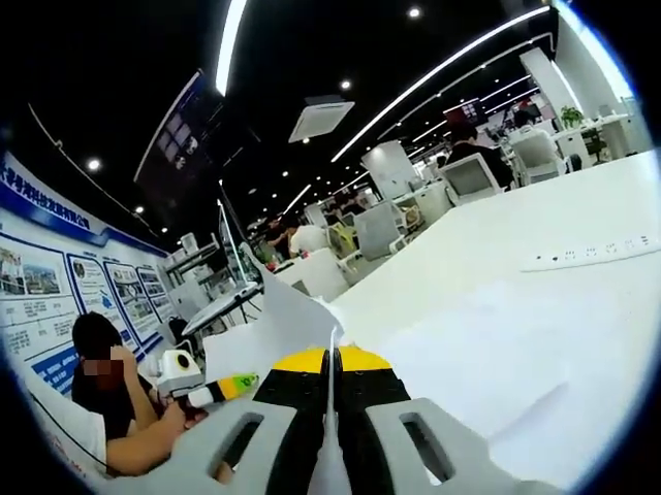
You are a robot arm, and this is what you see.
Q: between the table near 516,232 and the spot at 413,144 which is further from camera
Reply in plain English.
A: The spot at 413,144 is the more distant one.
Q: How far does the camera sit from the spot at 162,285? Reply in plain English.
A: About 11.0 feet from the camera.
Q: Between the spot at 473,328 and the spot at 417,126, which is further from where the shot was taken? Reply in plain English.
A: The spot at 417,126, by depth.
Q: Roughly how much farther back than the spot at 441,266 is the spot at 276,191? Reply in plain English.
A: It's 15.4 feet deeper.
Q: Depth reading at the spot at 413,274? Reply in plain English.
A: It's about 1.6 feet away.
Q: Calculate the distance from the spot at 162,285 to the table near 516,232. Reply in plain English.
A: It's about 16.0 feet.
